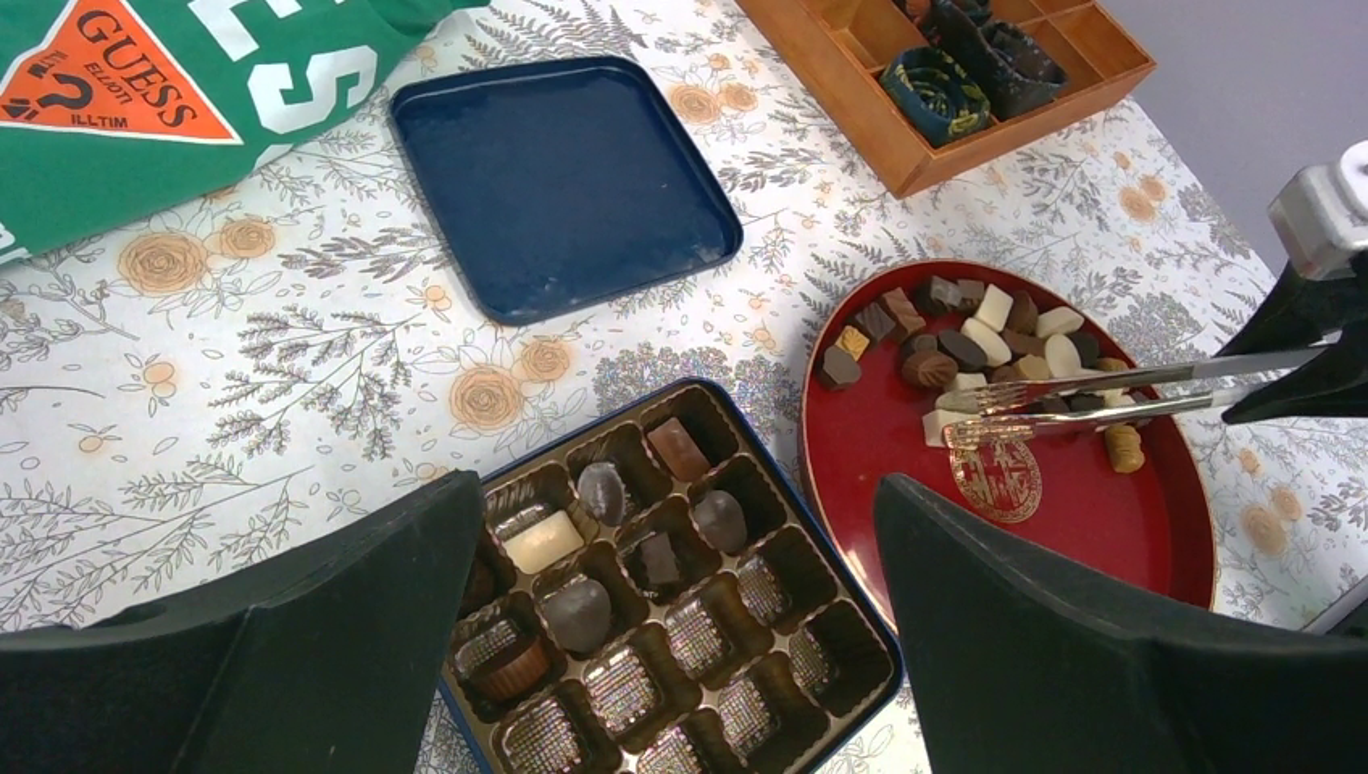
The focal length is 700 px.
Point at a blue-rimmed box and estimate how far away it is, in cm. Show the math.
Position in the image: (762, 657)
Opposite edges: (457, 720), (822, 535)
Size in the image = √((822 - 457)² + (720 - 535)²) = 409 px
Physical size ≈ 18.3 cm
Depth = focal length · physical size / size in the image = 700 · 18.3 / 409 = 31.3 cm
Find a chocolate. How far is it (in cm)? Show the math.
Position in the image: (671, 442)
Opposite edges: (660, 426), (698, 478)
Size in the image = √((698 - 660)² + (478 - 426)²) = 64 px
Physical size ≈ 3.4 cm
Depth = focal length · physical size / size in the image = 700 · 3.4 / 64 = 37.2 cm
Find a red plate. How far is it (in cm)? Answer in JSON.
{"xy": [1128, 523], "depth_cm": 47.1}
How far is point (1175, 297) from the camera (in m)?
0.60
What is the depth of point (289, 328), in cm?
36.7
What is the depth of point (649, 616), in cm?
32.1
